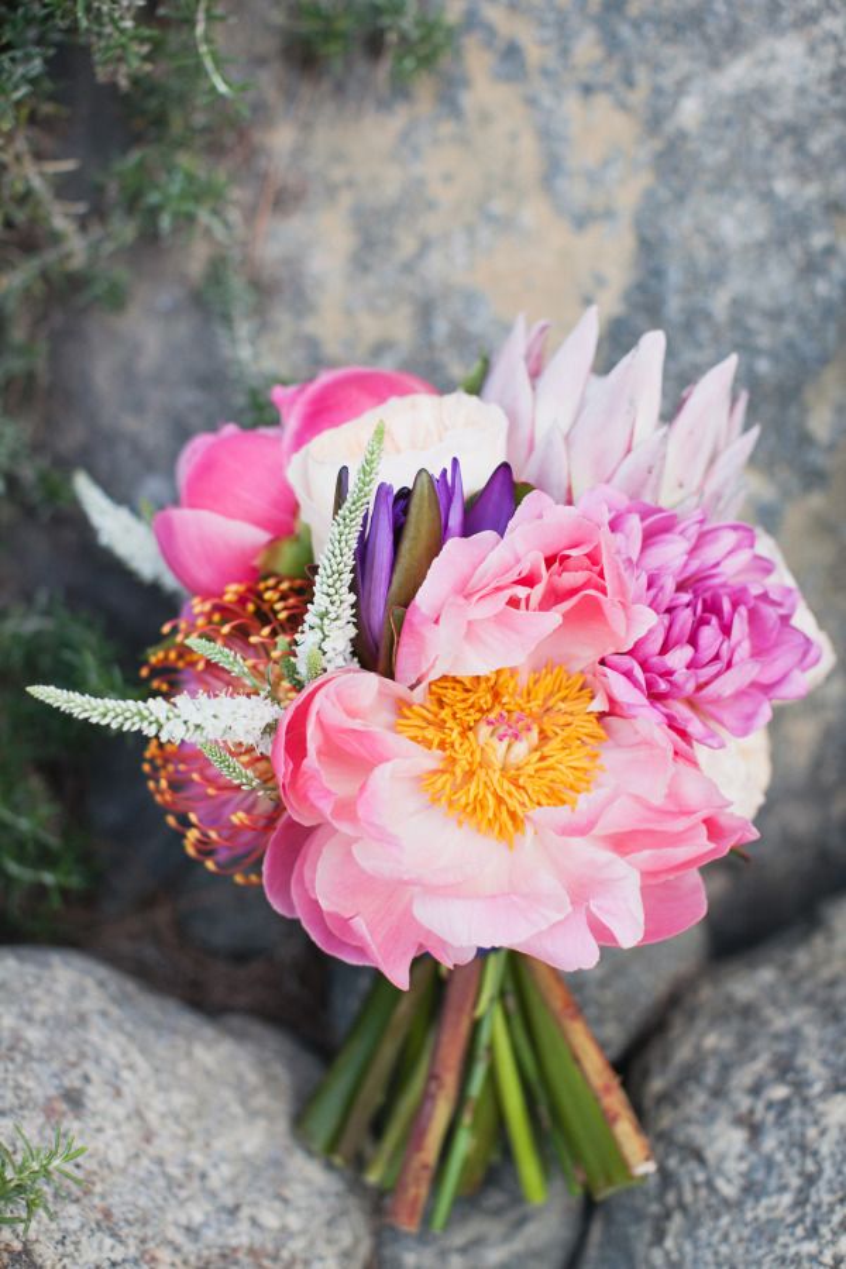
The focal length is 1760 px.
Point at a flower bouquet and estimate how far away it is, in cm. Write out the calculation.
Pixel: (468, 719)
Edge pixels: (440, 1227), (518, 325)
Apparent span = √((518 - 440)² + (1227 - 325)²) = 905 px
Actual span ≈ 28.8 cm
Distance = focal length × actual span / apparent span = 1760 × 28.8 / 905 = 56.0 cm
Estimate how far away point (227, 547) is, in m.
0.600
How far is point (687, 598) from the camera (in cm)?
54.7
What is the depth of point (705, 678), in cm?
54.6
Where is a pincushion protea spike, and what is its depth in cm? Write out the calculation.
Pixel: (186, 767)
Edge pixels: (209, 869), (240, 584)
Apparent span = √((240 - 209)² + (869 - 584)²) = 287 px
Actual span ≈ 9.9 cm
Distance = focal length × actual span / apparent span = 1760 × 9.9 / 287 = 60.7 cm
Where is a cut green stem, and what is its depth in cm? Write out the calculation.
Pixel: (470, 1090)
Edge pixels: (439, 1228), (501, 952)
Apparent span = √((501 - 439)² + (1228 - 952)²) = 283 px
Actual span ≈ 10.8 cm
Distance = focal length × actual span / apparent span = 1760 × 10.8 / 283 = 67.2 cm
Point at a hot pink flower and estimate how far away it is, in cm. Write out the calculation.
Pixel: (484, 819)
Edge pixels: (289, 811), (750, 836)
Apparent span = √((750 - 289)² + (836 - 811)²) = 462 px
Actual span ≈ 14.4 cm
Distance = focal length × actual span / apparent span = 1760 × 14.4 / 462 = 54.9 cm
